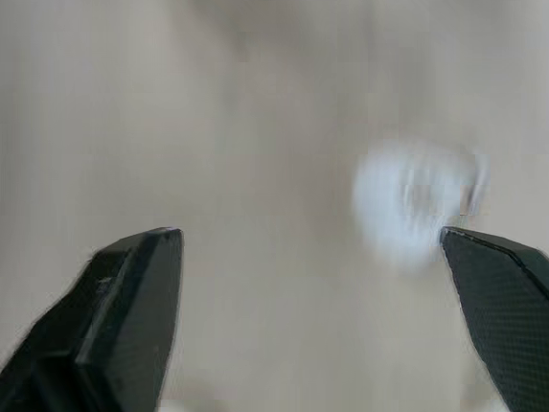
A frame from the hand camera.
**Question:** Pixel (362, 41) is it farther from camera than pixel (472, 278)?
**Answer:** Yes

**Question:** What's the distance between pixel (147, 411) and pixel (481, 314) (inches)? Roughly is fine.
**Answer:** 3 in

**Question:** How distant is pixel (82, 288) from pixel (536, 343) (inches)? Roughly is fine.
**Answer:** 3 in

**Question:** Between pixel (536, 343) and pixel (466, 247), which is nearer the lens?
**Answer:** Pixel (536, 343)

